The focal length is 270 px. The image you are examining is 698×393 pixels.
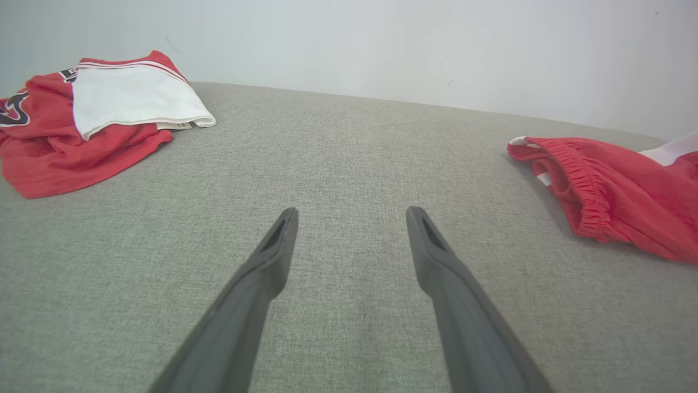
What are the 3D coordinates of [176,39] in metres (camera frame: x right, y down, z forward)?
(-0.357, -0.350, 0.523)

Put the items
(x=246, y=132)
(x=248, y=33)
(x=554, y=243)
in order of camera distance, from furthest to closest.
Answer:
(x=248, y=33)
(x=246, y=132)
(x=554, y=243)

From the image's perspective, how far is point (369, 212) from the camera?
212mm

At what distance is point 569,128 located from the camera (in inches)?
15.64

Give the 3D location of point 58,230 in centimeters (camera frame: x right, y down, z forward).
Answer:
(-20.8, 1.6, 17.6)

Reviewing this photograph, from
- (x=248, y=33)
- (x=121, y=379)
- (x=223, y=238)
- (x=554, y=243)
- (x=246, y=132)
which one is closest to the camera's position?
(x=121, y=379)

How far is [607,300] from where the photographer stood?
0.180 meters

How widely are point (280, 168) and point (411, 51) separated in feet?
1.530

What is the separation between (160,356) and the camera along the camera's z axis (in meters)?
0.134

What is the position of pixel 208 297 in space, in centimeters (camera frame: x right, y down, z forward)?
(-8.5, 5.3, 15.6)

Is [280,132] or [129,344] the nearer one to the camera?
[129,344]

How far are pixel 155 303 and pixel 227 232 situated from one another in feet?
0.195

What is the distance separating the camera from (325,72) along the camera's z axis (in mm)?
571

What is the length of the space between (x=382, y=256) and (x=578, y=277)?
15.0 cm

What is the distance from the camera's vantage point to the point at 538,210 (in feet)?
0.772

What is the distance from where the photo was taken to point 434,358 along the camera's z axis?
0.145 metres

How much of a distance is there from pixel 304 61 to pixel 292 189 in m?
0.450

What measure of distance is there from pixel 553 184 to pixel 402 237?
162 millimetres

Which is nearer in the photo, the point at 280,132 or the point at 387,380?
the point at 387,380

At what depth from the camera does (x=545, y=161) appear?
24.7cm

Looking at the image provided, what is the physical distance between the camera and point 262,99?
0.361 meters

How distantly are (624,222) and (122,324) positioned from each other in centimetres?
35.8

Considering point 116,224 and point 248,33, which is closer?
point 116,224
